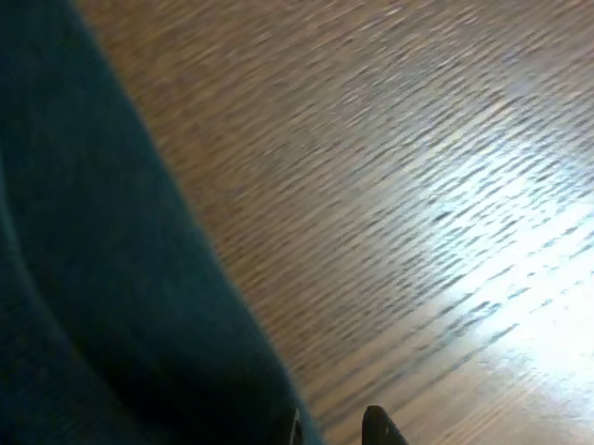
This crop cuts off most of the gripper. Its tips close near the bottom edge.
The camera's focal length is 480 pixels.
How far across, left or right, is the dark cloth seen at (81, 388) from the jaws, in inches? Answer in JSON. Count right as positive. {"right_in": -2.3}
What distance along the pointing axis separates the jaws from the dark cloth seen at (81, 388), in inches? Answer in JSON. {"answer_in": 0.6}
